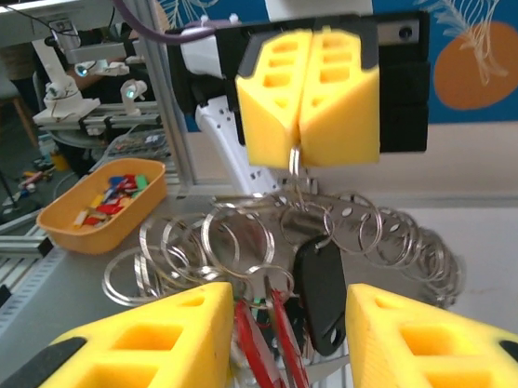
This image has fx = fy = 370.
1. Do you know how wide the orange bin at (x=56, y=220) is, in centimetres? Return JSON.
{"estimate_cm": 25.0}
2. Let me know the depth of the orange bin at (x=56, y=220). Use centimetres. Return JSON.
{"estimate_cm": 70.1}
